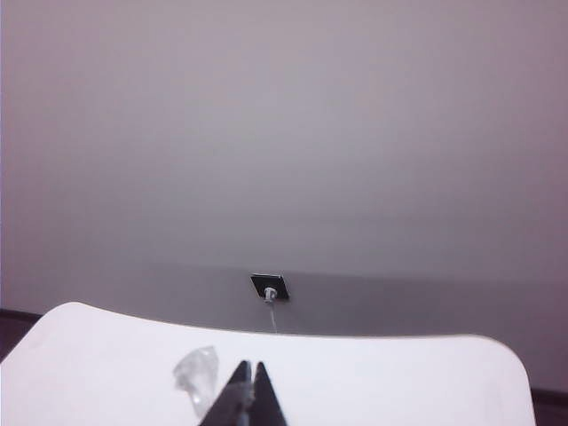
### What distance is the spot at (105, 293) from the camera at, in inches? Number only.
49.2

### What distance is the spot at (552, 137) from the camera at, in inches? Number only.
23.2

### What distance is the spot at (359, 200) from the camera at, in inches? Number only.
29.6

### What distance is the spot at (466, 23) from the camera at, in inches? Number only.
20.7

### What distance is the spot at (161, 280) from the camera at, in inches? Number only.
44.3

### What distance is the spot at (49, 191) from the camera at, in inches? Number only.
38.8

